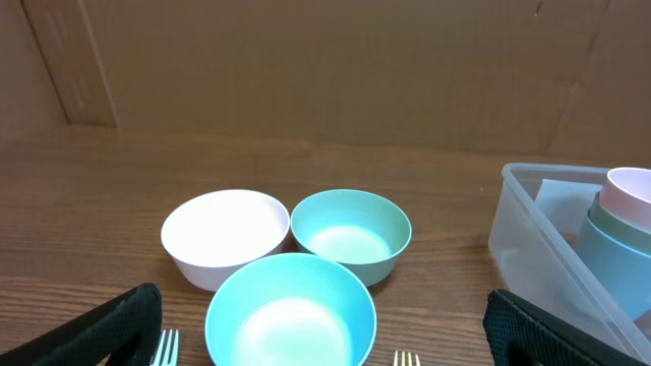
If my eyes are on the green cup at <351, 227> and I'm where the camera is, should I glance right or left to spot the pale pink cup at <625, 196>?
Right.
If a function returns true when its first argument is farther from the camera, does `check(the blue cup at <617, 263>, the green cup at <351, 227>)` return true?
No.
A tool is carried from the blue cup at <617, 263> straight over to the green cup at <351, 227>. Does it head right or left in the picture?
Left.
